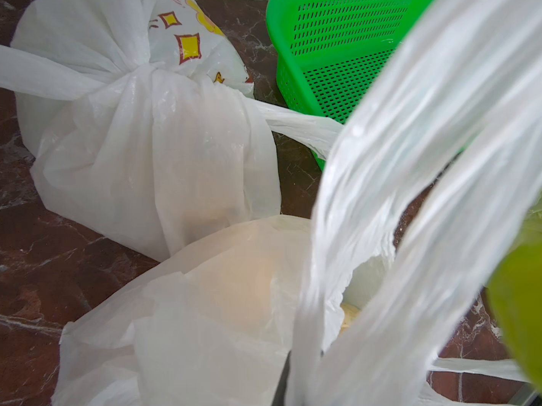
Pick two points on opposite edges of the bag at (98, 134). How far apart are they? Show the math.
True size ≈ 19.2 cm
Opposite edges: (42, 200), (203, 13)
Size in the image = sqrt((203 - 42)^2 + (200 - 13)^2) = 247 px
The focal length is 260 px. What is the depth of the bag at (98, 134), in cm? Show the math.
Distance = focal length * true size / size in the image = 260 * 19.2 / 247 = 20.2 cm
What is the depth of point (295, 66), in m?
0.28
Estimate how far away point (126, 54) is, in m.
0.19
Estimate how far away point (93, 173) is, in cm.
18.7
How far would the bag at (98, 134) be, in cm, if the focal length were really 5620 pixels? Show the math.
Distance = focal length * true size / size in the image = 5620 * 19.2 / 247 = 436.9 cm
